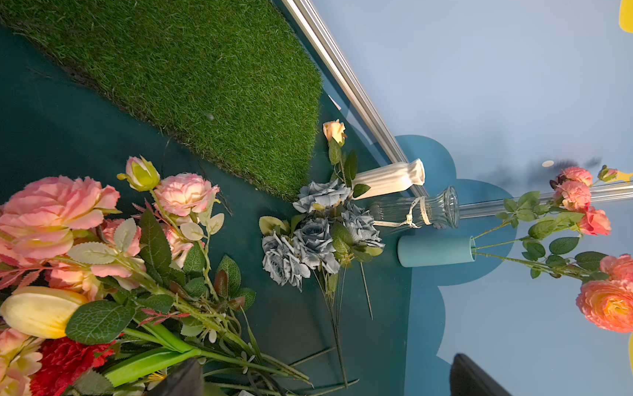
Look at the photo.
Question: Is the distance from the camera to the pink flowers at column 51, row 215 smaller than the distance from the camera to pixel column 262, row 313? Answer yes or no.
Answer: Yes

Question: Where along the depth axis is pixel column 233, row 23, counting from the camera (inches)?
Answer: About 16.1 in

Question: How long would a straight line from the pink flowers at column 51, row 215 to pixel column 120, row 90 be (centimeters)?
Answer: About 17.0 cm

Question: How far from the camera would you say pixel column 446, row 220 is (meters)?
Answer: About 0.561 m

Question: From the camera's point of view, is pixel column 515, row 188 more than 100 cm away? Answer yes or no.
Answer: No

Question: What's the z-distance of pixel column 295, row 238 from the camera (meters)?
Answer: About 0.401 m

